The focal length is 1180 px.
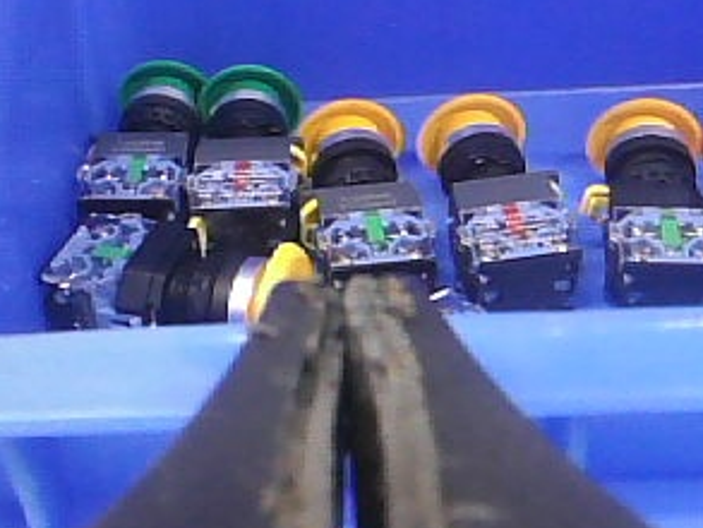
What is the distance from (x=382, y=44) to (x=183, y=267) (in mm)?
138

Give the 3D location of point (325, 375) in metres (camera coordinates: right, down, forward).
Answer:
(-0.002, 0.009, 0.104)

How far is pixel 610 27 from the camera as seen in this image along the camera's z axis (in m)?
0.44

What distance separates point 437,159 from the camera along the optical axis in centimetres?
39.9

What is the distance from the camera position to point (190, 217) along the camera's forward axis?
0.38m

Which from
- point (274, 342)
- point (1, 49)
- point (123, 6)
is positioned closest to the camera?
point (274, 342)

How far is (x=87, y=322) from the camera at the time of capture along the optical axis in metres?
0.35

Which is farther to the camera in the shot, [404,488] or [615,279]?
[615,279]

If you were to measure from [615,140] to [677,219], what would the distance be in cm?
4.5

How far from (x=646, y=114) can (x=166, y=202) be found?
162 mm

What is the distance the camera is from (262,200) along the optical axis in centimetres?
37.2

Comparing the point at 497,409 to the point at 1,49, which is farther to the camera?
the point at 1,49

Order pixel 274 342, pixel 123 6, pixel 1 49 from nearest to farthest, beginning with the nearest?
pixel 274 342
pixel 1 49
pixel 123 6

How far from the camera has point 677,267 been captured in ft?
1.14

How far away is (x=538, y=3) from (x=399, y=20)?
2.05 inches

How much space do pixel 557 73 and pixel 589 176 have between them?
4.7cm

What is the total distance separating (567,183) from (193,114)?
0.14 meters

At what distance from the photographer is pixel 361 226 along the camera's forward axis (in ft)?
1.19

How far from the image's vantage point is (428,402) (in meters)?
0.10

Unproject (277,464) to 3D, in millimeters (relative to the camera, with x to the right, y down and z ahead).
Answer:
(-5, 13, 84)

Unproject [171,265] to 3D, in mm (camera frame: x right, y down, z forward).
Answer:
(-53, 0, 351)

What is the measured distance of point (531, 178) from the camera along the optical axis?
1.237ft

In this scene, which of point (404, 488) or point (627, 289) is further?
point (627, 289)
